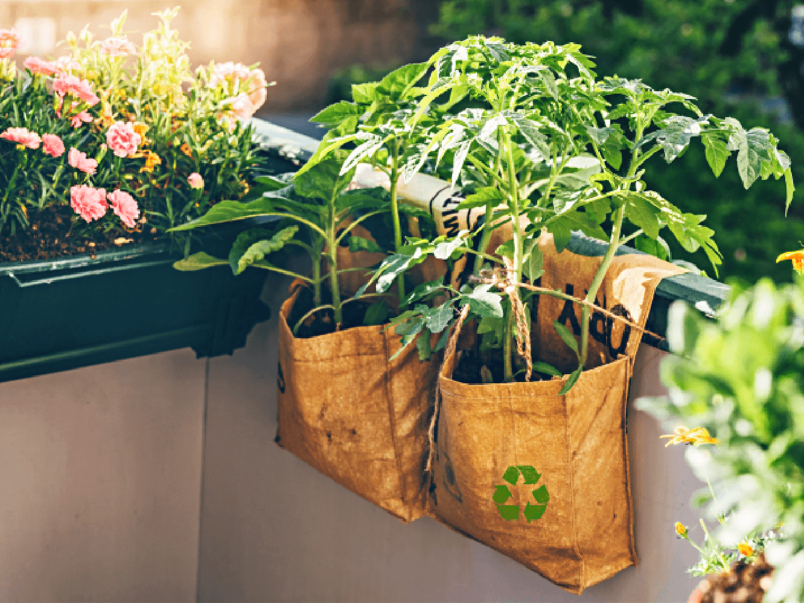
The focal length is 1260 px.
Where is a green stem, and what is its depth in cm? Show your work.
Position in the image: (514, 255)
Edge pixels: (507, 133), (509, 381)
Apparent size = √((509 − 507)² + (381 − 133)²) = 248 px
Physical size ≈ 23.3 cm
Distance = focal length × physical size ÷ apparent size = 1260 × 23.3 ÷ 248 = 118.4 cm
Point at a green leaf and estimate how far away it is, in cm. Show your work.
Position in the image: (230, 213)
Edge pixels: (168, 230), (271, 204)
Apparent size = √((271 − 168)² + (230 − 204)²) = 106 px
Physical size ≈ 10.9 cm
Distance = focal length × physical size ÷ apparent size = 1260 × 10.9 ÷ 106 = 129.6 cm
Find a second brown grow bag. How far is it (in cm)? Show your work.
Position in the image: (550, 445)
Edge pixels: (514, 559), (617, 258)
Apparent size = √((617 − 514)² + (559 − 258)²) = 318 px
Physical size ≈ 30.3 cm
Distance = focal length × physical size ÷ apparent size = 1260 × 30.3 ÷ 318 = 120.1 cm
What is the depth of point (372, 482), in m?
1.367
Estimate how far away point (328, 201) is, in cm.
133.0
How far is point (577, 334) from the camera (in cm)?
124.0
